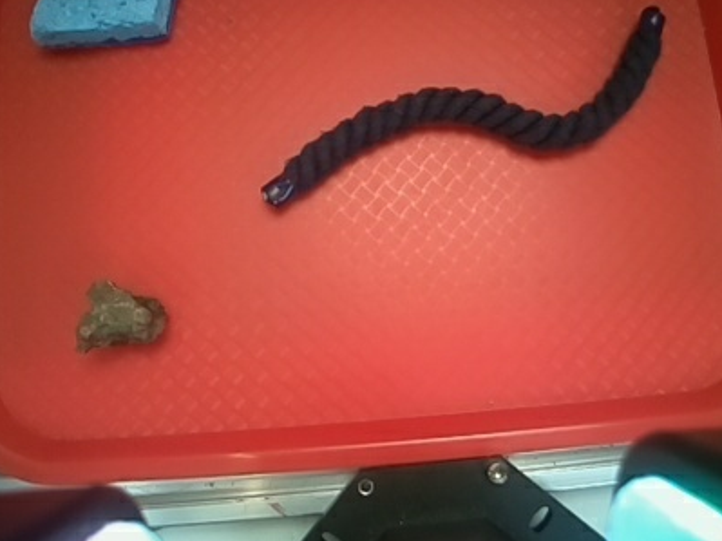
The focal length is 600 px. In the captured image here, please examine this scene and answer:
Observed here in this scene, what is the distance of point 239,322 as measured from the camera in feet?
0.939

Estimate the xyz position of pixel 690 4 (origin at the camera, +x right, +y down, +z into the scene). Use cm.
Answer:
(17.0, -13.8, 29.3)

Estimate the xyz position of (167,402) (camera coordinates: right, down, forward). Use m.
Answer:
(-0.092, 0.062, 0.284)

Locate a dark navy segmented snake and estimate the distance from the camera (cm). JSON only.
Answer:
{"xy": [471, 120], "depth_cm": 28.2}

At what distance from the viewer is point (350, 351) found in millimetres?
282

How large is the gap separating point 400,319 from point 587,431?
0.099m

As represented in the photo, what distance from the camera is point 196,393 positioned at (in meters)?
0.284

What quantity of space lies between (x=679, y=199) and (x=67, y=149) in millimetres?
303

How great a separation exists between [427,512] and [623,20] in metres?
0.258

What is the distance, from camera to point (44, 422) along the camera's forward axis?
286mm

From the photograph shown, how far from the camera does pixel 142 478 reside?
26.9cm

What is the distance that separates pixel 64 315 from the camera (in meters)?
0.291

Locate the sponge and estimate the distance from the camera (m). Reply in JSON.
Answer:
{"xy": [105, 9], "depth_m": 0.296}

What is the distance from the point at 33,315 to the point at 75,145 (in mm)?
86

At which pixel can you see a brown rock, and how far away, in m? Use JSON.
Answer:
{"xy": [120, 317], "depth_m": 0.269}

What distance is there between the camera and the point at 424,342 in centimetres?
28.1

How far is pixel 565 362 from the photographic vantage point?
27.6cm
